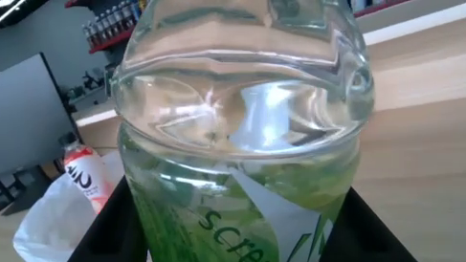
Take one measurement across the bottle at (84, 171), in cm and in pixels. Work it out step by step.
Physical size ≈ 6.2 cm
Opposite edges: (73, 180), (101, 159)
Size in pixels = √((101 - 73)² + (180 - 159)²) = 35 px
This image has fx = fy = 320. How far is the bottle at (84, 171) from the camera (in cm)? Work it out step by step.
Depth = focal length · physical size / size in pixels = 320 · 6.2 / 35 = 56.7 cm
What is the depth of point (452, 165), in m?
0.409
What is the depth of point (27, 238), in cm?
55.8
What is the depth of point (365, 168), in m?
0.480
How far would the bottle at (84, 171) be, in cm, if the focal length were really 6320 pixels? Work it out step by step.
Depth = focal length · physical size / size in pixels = 6320 · 6.2 / 35 = 1119.5 cm
